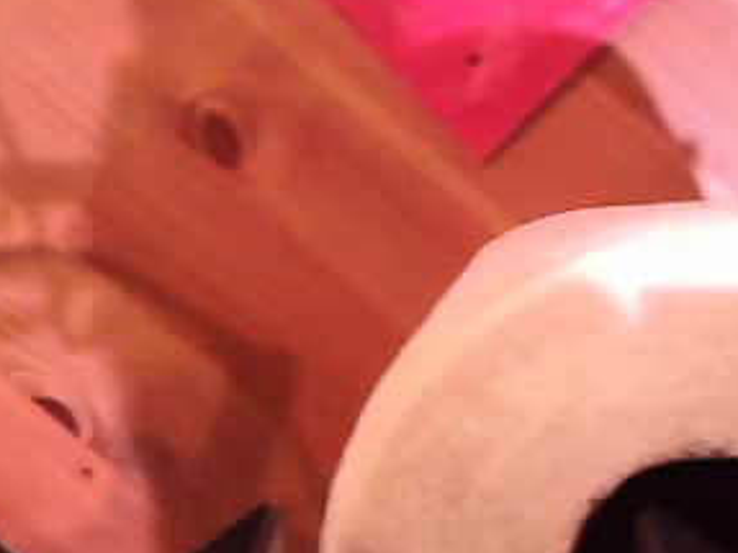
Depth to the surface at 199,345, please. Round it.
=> That's 35 cm.
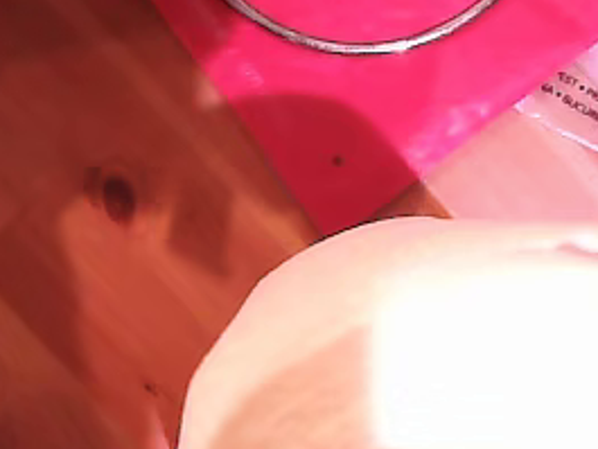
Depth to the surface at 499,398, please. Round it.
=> That's 9 cm.
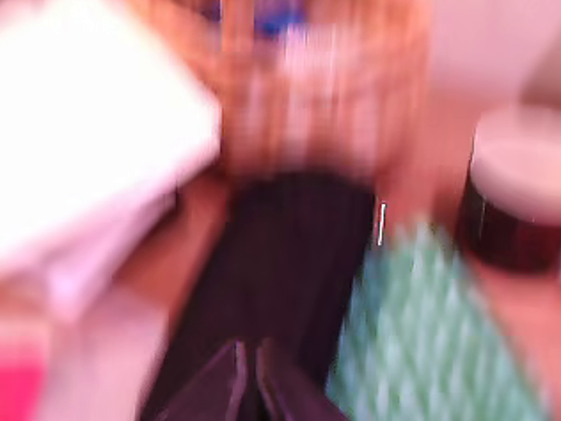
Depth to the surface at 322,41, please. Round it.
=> That's 64 cm.
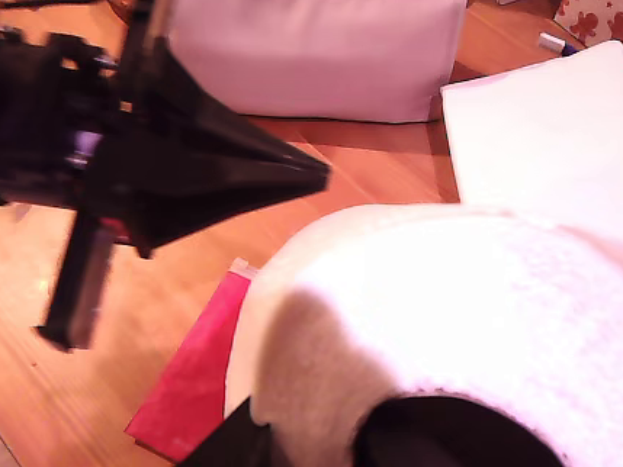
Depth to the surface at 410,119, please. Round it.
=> That's 64 cm.
